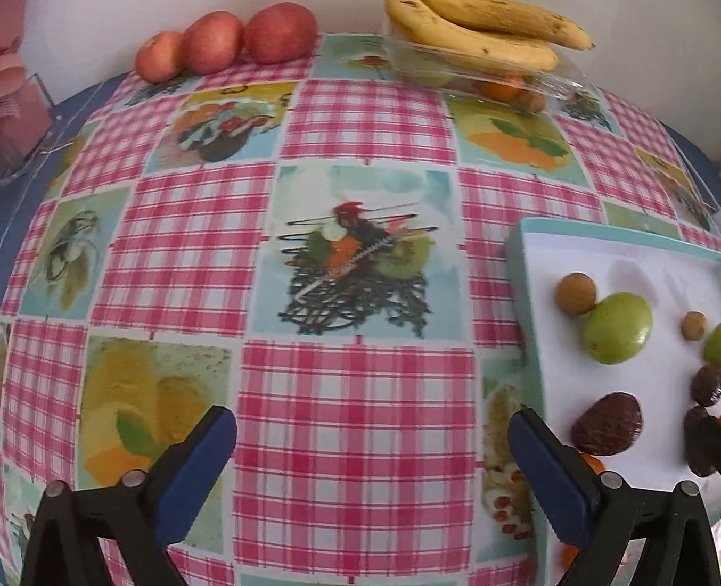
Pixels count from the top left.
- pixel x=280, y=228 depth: 192 mm
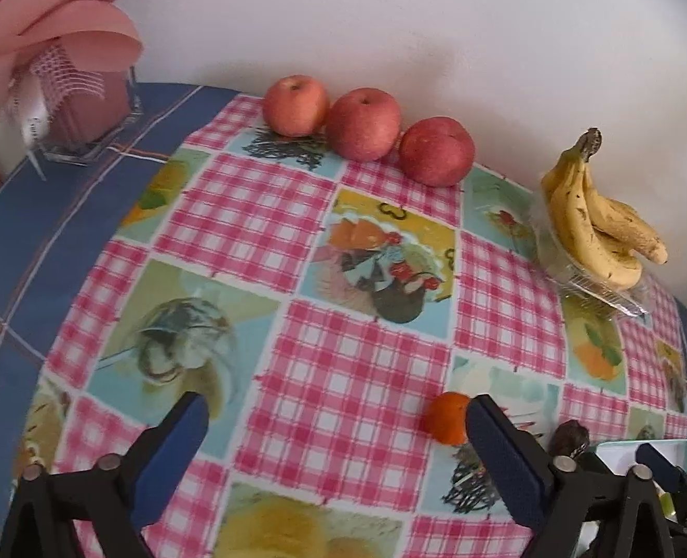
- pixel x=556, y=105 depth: 263 mm
